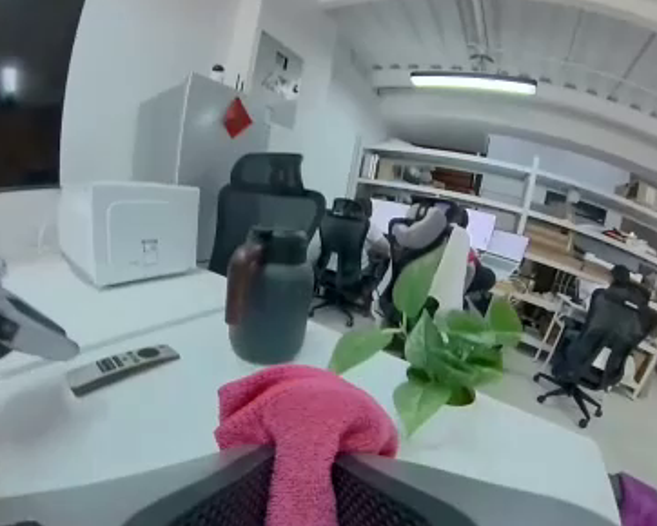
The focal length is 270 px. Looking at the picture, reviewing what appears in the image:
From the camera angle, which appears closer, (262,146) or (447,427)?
(447,427)

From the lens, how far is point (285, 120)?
1.975m

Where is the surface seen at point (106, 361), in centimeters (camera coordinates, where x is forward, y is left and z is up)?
(30.3, 31.9, -13.1)

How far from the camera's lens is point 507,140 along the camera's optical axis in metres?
3.855

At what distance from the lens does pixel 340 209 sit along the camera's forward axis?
2355 millimetres

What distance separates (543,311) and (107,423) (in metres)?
3.847

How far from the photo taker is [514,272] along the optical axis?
207.2 cm

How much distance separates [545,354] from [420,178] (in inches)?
116.94

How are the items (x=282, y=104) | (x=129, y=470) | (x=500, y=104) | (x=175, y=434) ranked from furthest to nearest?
(x=500, y=104) → (x=282, y=104) → (x=175, y=434) → (x=129, y=470)

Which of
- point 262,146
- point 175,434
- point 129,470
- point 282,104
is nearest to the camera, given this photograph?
point 129,470

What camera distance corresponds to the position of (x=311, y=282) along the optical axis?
422 millimetres

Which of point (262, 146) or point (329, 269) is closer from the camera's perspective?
point (262, 146)

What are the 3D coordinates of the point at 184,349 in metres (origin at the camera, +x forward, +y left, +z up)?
(0.414, 0.247, -0.142)

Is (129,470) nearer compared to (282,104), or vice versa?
(129,470)

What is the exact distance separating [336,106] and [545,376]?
10.711ft

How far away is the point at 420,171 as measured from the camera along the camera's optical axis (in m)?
4.127

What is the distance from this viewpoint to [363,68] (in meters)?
3.058

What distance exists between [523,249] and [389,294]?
1.305 metres

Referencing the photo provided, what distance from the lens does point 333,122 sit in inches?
111.08

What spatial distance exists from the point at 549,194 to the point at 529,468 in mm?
3574

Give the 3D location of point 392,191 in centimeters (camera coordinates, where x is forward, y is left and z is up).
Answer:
(363.1, -85.1, 95.9)

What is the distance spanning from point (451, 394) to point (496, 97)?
398.2 cm

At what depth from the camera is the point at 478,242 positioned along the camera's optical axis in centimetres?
241.6
